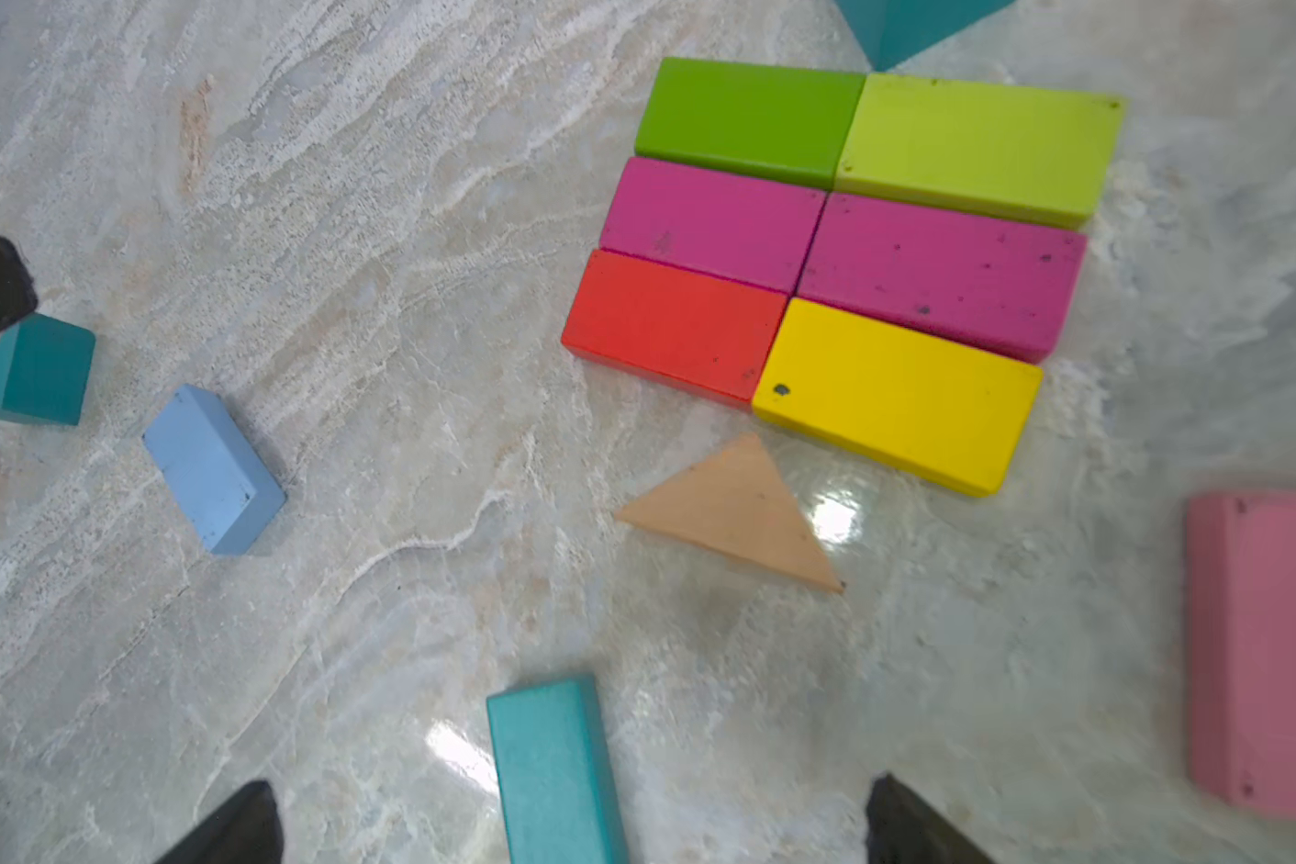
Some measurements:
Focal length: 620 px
How much is the width of the building block, in centimeters? Round it. Digits only.
3
whats closer to the camera the glossy marbled counter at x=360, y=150 or the building block
building block
The building block at x=828, y=264 to the tan wedge at x=737, y=521, how far, in centimeters? Round it. Digits only.
7
How far back from the lens is the tan wedge, in centimeters? Round it. Digits only.
15
